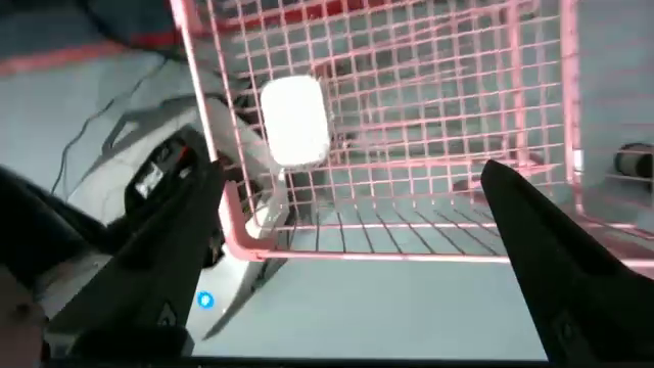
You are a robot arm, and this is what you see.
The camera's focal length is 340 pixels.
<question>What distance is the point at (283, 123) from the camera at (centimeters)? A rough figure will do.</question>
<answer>Approximately 37 centimeters</answer>
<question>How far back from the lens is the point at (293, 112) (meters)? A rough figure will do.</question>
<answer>Approximately 0.37 meters</answer>
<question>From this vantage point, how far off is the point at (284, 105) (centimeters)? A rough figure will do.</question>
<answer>Approximately 37 centimeters</answer>
